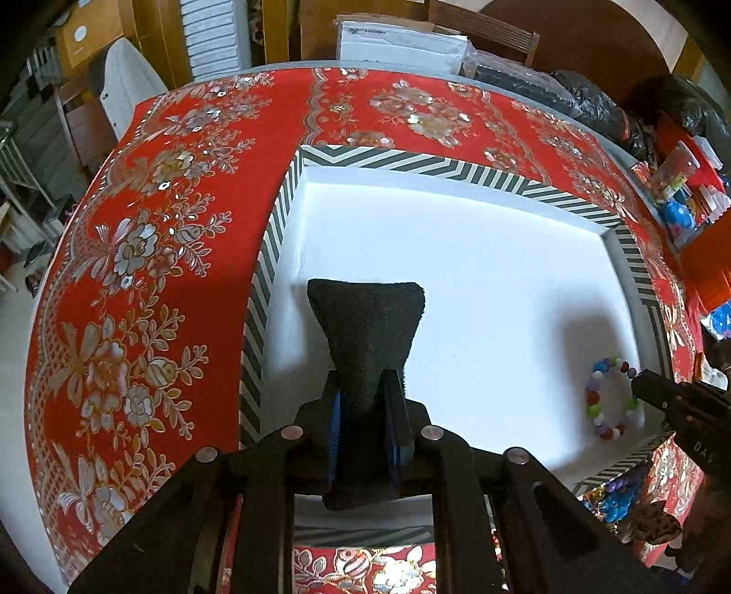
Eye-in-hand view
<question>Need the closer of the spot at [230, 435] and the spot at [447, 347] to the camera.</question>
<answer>The spot at [230, 435]</answer>
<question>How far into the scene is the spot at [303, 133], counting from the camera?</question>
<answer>~9.2in</answer>
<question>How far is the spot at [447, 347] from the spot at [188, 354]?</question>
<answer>~6.1in</answer>
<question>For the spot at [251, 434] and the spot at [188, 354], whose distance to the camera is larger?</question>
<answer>The spot at [188, 354]</answer>
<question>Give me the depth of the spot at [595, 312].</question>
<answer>~7.2in</answer>
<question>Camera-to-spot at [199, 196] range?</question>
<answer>~7.5in</answer>
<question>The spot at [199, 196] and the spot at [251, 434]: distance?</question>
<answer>~7.6in</answer>
